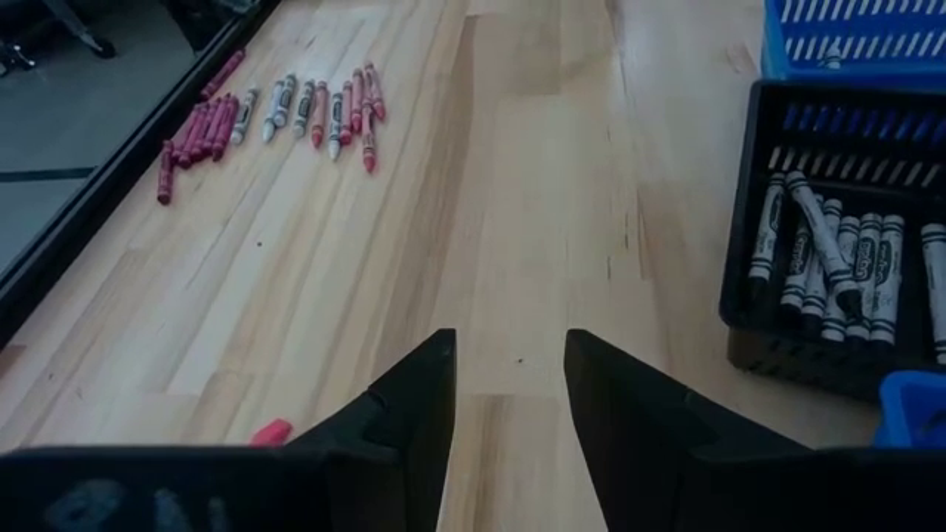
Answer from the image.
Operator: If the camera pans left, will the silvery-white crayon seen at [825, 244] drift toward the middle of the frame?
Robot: no
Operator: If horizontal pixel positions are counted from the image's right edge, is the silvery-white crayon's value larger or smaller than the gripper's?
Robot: smaller
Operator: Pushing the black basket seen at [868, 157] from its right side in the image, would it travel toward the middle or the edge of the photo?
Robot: the middle
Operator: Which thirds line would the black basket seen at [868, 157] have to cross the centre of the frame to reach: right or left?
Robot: left
